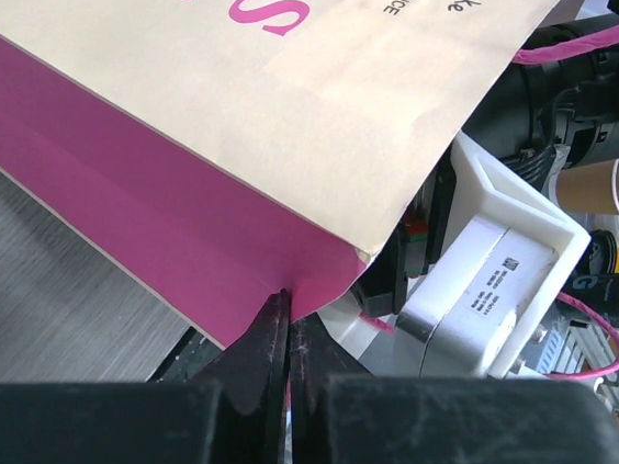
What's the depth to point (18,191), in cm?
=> 29.1 cm
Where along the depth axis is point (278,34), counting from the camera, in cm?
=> 12.5 cm
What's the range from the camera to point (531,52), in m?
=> 0.164 m
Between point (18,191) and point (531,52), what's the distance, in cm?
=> 29.0 cm
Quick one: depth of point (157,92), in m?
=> 0.119 m
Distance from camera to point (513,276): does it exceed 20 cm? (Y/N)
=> N
